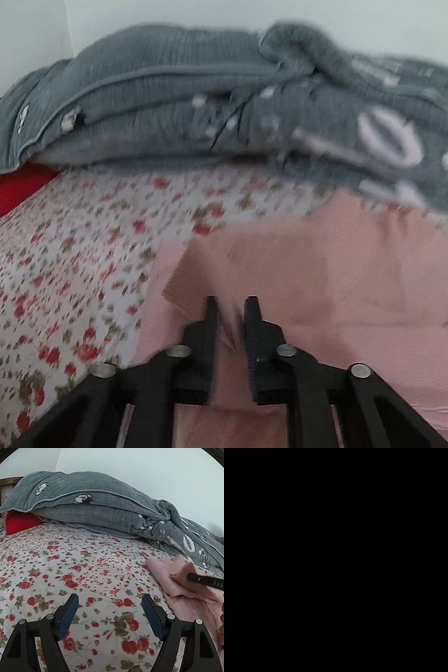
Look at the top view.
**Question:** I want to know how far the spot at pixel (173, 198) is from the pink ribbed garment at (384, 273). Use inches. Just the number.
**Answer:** 11.2

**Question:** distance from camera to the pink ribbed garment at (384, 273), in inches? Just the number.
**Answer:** 7.5

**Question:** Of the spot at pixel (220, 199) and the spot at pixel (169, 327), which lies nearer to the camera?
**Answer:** spot at pixel (169, 327)

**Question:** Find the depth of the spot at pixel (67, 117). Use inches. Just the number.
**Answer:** 13.6

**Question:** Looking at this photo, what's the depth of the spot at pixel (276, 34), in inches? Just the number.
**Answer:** 10.9

